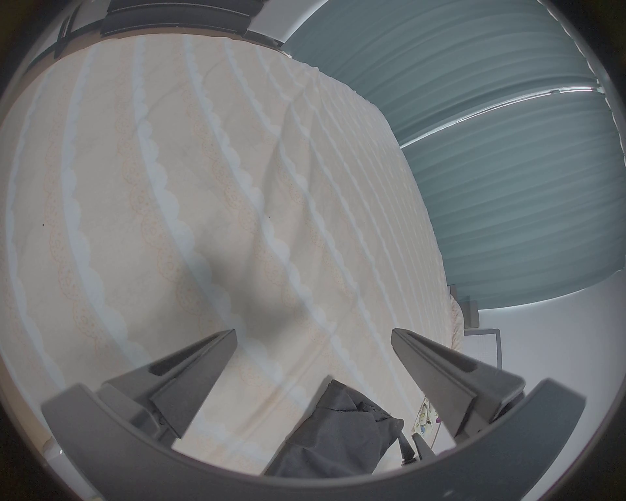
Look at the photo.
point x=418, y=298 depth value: 459 millimeters
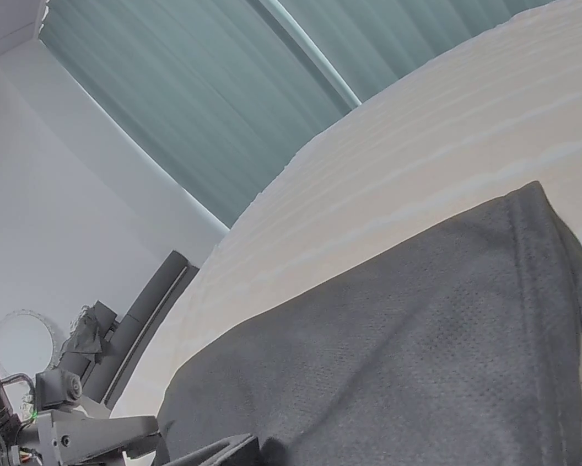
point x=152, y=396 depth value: 381 millimeters
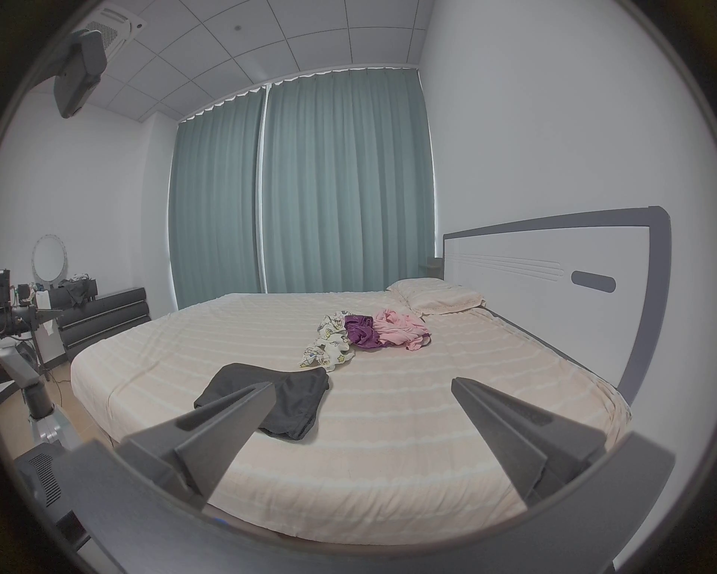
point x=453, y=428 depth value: 299 millimeters
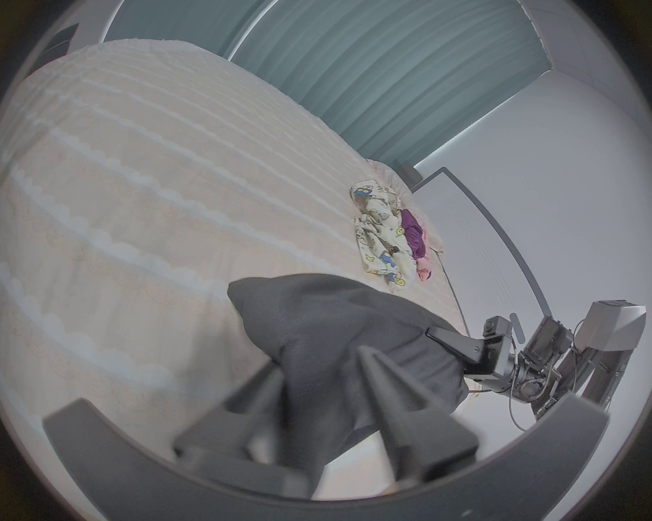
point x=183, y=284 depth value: 113 millimeters
